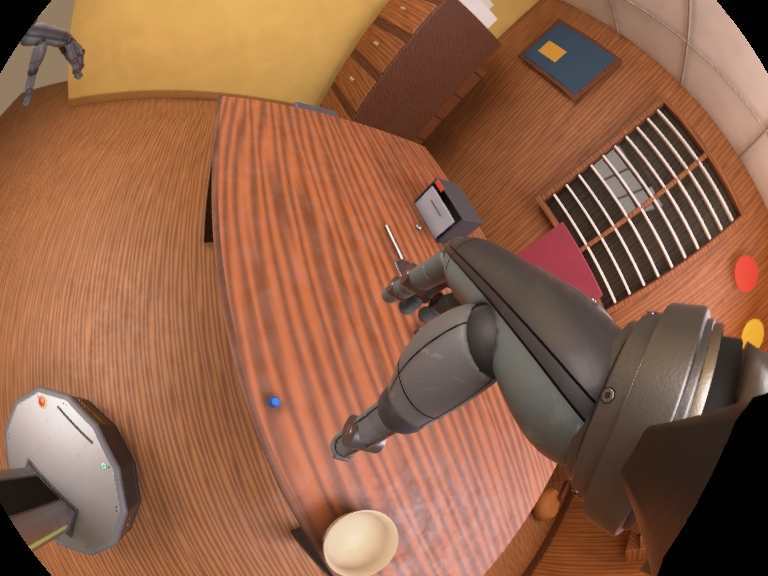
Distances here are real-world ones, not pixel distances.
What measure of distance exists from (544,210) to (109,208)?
122.31 inches

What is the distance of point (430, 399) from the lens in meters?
0.092

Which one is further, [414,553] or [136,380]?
[136,380]

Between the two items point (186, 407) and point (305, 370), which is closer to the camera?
point (305, 370)

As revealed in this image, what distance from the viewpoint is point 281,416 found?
0.359m

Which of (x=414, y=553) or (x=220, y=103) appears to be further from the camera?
(x=220, y=103)

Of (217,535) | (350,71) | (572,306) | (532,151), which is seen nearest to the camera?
(572,306)

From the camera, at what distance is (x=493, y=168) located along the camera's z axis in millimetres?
2394

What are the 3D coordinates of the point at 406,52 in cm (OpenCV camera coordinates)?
(15.7, -164.7, 133.4)

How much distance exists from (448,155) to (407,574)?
10.931 feet

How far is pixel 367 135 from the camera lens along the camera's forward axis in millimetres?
981

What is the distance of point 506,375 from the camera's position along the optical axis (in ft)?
0.223

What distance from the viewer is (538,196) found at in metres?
1.954

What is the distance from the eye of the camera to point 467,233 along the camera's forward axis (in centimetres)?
86.2

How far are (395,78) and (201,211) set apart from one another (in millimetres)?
1613

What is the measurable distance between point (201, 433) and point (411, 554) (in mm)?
911

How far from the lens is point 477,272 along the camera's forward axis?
101mm

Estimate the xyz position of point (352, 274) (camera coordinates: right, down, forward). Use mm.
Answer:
(-69, -30, 581)

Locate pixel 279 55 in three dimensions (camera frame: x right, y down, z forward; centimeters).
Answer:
(-92.2, -205.1, 156.9)

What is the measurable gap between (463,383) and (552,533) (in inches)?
119.59

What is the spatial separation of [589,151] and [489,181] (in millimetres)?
1105

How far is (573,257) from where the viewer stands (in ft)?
4.352

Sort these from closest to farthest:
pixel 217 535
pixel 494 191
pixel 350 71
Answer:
pixel 217 535 < pixel 350 71 < pixel 494 191
